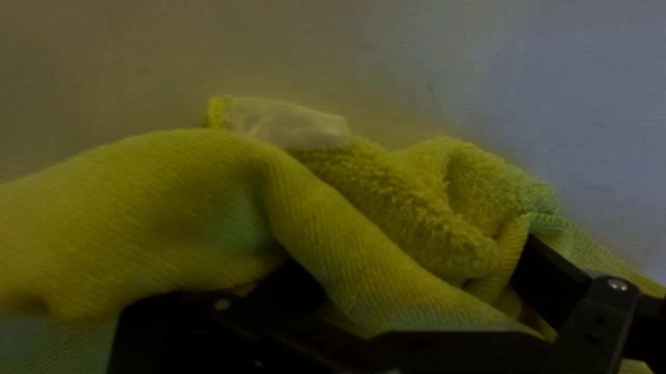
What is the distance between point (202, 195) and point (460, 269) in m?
0.084

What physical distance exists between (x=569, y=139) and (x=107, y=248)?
163mm

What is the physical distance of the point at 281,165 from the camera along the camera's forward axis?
0.110 meters

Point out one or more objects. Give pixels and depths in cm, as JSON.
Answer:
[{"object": "towel", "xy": [171, 192], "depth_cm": 10.1}]

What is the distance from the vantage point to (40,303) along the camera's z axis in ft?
0.306

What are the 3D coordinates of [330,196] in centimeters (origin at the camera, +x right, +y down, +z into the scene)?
(-0.1, 0.2, 11.1)

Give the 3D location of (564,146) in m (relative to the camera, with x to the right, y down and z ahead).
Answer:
(0.091, -0.017, 0.152)

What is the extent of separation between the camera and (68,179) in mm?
98

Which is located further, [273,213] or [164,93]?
[164,93]

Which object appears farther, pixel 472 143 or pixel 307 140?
pixel 472 143

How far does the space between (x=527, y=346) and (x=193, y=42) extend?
134 millimetres

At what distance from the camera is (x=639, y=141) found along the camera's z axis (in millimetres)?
154

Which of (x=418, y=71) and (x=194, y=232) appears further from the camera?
(x=418, y=71)

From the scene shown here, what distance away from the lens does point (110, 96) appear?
0.134 m

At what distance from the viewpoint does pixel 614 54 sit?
0.144 metres

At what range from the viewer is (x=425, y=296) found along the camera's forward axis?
10.2 centimetres

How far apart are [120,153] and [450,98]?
11.2 centimetres

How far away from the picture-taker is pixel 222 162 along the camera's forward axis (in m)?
0.106
